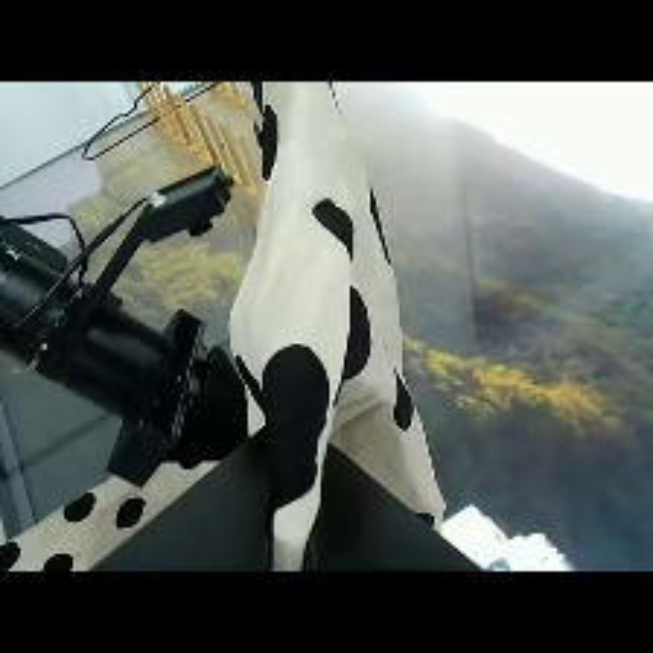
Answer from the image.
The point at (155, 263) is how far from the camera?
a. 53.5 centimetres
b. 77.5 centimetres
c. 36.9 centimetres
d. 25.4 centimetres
b
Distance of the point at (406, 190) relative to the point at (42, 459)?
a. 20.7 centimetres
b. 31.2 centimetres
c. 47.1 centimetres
c
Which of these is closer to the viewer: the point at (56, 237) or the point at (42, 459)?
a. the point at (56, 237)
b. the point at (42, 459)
b
